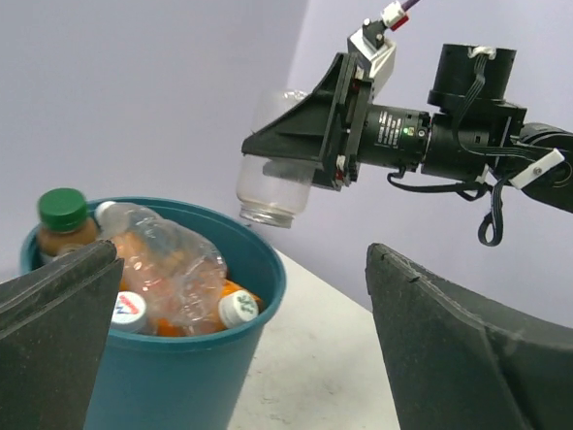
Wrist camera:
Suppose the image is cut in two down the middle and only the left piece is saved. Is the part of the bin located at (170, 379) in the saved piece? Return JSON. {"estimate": "yes"}
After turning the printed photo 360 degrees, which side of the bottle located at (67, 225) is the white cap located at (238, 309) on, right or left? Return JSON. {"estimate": "right"}
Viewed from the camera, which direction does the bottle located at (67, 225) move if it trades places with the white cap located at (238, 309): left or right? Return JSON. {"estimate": "right"}
